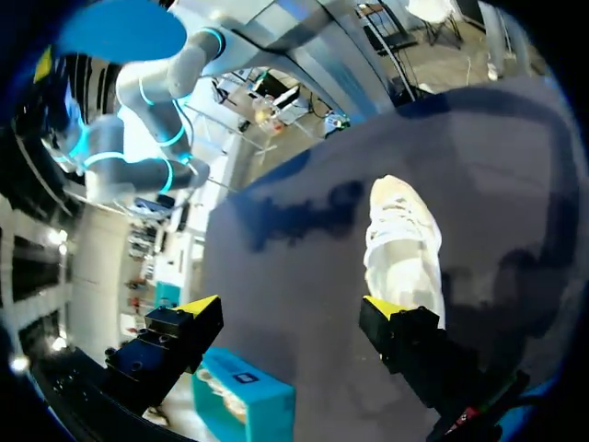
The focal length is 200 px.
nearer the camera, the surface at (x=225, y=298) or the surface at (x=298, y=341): surface at (x=298, y=341)
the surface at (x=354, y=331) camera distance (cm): 31.0
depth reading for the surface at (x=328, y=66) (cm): 49.1
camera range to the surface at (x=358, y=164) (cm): 40.7
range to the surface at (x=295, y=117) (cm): 201.4
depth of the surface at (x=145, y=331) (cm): 5.5
